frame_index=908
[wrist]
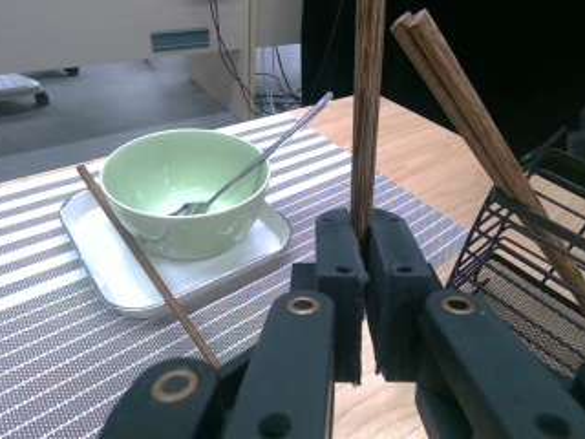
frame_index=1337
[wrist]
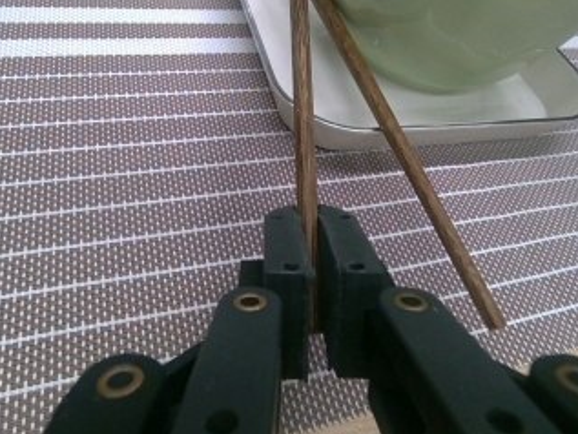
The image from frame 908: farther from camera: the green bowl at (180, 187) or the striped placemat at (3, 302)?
The green bowl.
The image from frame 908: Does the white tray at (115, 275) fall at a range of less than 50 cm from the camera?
Yes.
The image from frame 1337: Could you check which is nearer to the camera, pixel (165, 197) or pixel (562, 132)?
Pixel (165, 197).
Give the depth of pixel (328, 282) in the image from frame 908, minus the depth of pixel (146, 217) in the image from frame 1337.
-4.7 cm.
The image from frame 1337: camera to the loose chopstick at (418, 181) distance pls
10.8 cm.
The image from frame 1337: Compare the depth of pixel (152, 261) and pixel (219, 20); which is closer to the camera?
Pixel (152, 261).
